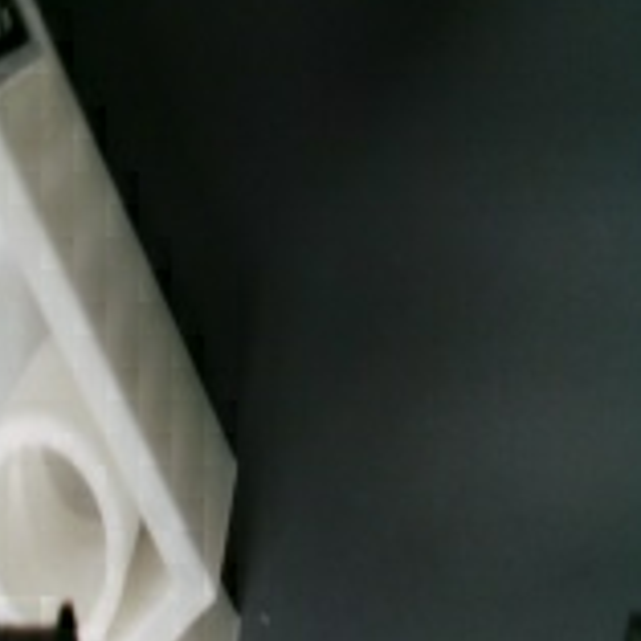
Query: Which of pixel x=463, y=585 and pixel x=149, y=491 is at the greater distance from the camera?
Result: pixel x=463, y=585
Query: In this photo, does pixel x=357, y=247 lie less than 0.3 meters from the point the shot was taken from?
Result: yes
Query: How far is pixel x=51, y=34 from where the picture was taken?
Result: 0.142 meters
